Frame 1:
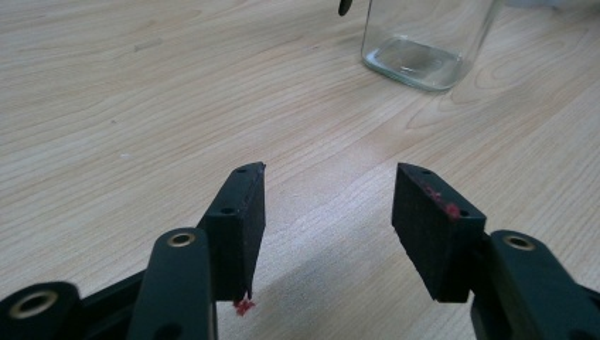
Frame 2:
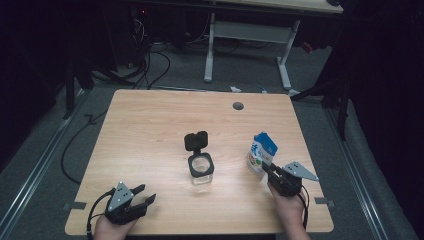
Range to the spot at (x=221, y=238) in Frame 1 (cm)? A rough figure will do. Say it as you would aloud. Seven centimetres.
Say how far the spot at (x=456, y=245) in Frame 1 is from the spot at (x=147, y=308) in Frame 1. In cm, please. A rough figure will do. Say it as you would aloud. Seven centimetres.
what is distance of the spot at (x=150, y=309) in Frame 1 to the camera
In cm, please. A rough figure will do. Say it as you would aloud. Five centimetres.
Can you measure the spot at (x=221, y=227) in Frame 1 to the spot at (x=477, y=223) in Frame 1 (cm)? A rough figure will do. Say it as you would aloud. Six centimetres.
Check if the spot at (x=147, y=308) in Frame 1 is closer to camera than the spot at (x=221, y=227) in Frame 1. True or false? True.
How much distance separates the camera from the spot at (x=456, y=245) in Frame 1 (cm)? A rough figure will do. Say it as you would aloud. Seven centimetres.
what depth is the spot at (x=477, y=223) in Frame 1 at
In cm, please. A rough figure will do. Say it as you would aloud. Seven centimetres.
